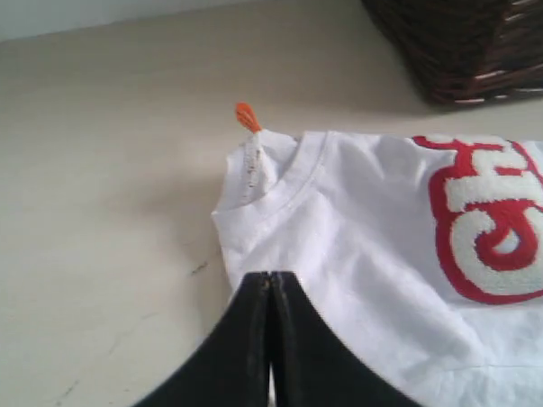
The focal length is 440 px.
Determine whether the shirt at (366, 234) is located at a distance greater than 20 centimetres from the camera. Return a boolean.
True
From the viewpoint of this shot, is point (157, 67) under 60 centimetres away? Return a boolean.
True
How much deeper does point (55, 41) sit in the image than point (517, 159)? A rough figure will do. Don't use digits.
Twenty centimetres
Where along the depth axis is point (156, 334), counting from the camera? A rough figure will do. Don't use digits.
Thirty-one centimetres
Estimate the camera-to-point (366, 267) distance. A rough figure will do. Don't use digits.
Thirty-one centimetres
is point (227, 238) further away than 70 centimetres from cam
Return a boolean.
False
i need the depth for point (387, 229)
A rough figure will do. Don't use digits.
Thirty-three centimetres
